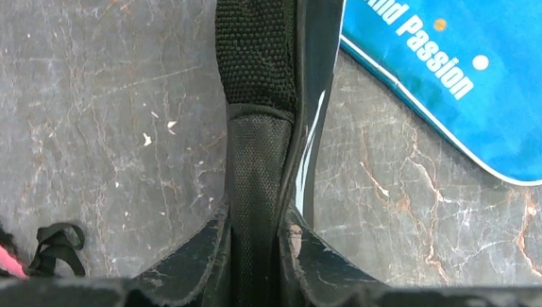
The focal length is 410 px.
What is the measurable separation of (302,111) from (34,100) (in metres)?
0.345

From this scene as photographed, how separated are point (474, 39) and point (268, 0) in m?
0.241

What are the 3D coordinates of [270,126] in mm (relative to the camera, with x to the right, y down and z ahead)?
(0, -7, 104)

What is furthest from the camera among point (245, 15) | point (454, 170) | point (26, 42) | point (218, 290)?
point (26, 42)

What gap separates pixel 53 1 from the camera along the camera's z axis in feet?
1.214

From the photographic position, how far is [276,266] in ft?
0.335

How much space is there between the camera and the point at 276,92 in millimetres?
103

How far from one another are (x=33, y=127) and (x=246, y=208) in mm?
334

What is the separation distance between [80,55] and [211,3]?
0.127 metres

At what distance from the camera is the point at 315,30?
107 mm

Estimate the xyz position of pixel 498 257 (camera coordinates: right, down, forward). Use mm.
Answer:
(169, 77, 306)

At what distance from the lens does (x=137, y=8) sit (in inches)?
14.12

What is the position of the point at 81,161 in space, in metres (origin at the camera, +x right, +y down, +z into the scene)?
(-0.166, 0.007, 0.353)

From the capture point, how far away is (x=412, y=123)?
0.321 meters

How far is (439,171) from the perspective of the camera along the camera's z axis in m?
0.316

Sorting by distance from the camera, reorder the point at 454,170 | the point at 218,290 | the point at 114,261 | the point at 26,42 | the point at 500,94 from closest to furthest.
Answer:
the point at 218,290
the point at 500,94
the point at 454,170
the point at 114,261
the point at 26,42

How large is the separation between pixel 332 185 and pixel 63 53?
10.50 inches

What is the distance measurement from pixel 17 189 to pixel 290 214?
33.7cm

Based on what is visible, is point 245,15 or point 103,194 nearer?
point 245,15

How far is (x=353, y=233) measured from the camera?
320 millimetres

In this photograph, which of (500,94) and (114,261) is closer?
(500,94)

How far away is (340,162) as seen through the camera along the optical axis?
1.068ft

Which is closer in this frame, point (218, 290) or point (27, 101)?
point (218, 290)
